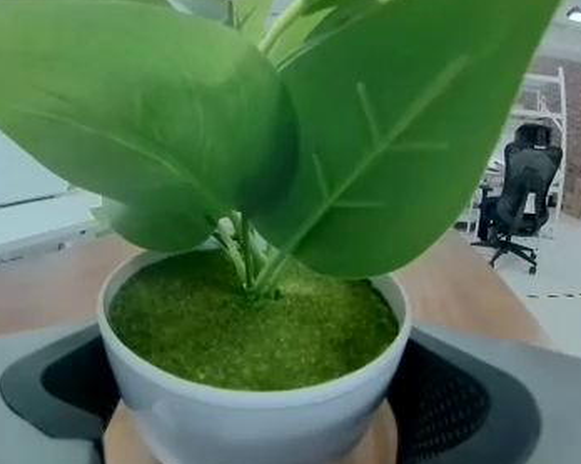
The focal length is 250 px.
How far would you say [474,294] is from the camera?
25.6 centimetres

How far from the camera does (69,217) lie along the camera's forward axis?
1.288 ft

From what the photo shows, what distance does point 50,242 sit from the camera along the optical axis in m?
0.327

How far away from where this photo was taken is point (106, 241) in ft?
1.118

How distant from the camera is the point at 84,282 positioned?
0.758 ft
